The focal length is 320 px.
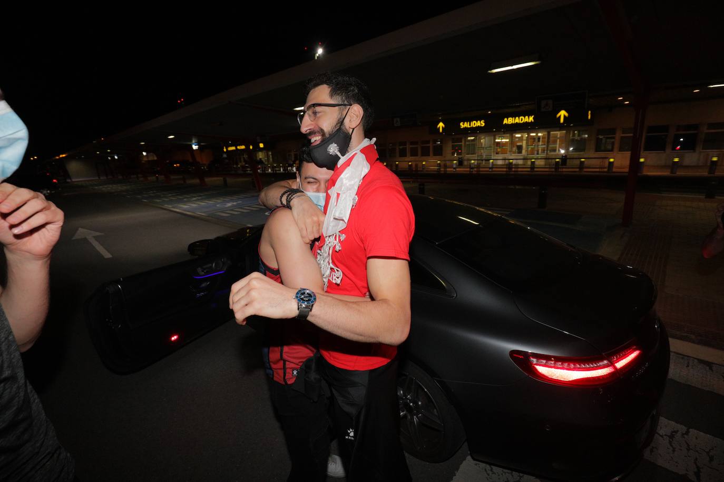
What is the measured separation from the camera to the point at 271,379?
1.94 m

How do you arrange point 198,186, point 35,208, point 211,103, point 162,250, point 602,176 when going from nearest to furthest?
point 35,208
point 162,250
point 211,103
point 602,176
point 198,186

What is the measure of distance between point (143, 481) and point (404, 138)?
33708 mm

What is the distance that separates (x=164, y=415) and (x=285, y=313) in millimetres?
2735

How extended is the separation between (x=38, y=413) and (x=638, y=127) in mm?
10982

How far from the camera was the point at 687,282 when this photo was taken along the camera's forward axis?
477 cm

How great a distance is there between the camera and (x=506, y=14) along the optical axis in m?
4.76

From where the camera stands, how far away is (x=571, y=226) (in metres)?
8.19

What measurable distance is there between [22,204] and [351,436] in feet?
5.83

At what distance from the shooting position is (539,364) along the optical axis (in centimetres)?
175

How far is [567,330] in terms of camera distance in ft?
5.84

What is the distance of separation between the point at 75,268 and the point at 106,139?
22.2 m

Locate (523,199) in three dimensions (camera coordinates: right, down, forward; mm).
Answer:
(6561, -1680, 12922)

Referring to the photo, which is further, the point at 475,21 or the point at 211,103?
the point at 211,103

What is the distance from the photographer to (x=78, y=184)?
136 feet

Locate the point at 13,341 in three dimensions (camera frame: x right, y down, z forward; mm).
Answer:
(-1253, 363, 1146)

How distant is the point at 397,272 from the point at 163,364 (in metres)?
3.63

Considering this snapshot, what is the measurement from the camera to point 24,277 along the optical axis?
1.34m

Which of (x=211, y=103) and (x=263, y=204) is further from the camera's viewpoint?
(x=211, y=103)

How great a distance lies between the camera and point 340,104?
5.25 ft

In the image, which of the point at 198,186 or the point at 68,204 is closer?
the point at 68,204

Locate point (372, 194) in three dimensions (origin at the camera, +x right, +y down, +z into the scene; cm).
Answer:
(4, -19, 131)

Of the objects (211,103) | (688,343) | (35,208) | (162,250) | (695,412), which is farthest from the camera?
(211,103)
